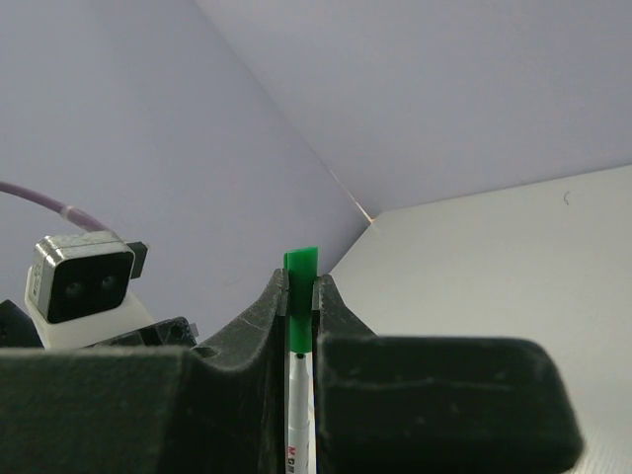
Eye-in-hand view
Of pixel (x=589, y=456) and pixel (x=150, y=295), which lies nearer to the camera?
pixel (x=589, y=456)

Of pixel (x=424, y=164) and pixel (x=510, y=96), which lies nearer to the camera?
pixel (x=510, y=96)

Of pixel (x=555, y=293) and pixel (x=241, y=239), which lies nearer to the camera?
pixel (x=555, y=293)

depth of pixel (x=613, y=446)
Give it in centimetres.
29.8 centimetres

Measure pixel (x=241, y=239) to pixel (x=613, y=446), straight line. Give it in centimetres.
71.6 centimetres

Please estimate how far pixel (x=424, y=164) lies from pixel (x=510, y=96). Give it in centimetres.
23.2 centimetres

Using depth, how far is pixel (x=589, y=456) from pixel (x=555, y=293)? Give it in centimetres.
48.7 centimetres

